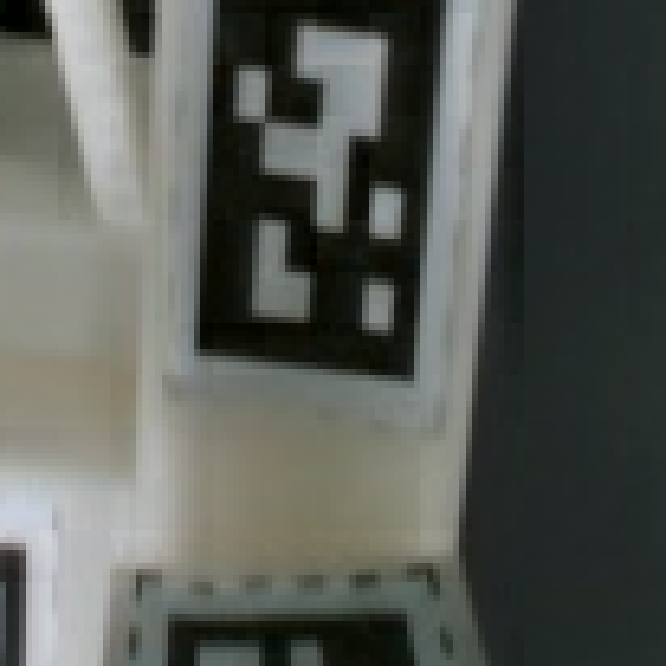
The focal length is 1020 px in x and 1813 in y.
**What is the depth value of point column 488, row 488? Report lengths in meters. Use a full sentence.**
The camera is separated from point column 488, row 488 by 0.21m.

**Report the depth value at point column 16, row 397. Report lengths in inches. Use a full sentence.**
The estimated depth of point column 16, row 397 from the camera is 4in.

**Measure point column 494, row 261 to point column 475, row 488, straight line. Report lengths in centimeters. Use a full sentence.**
Between point column 494, row 261 and point column 475, row 488, the distance is 3cm.

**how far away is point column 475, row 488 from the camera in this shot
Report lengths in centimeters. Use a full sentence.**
Point column 475, row 488 has a depth from the camera of 21cm.

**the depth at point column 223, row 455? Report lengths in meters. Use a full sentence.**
Point column 223, row 455 sits 0.09m from the camera.

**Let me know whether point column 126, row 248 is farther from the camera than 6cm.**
Yep

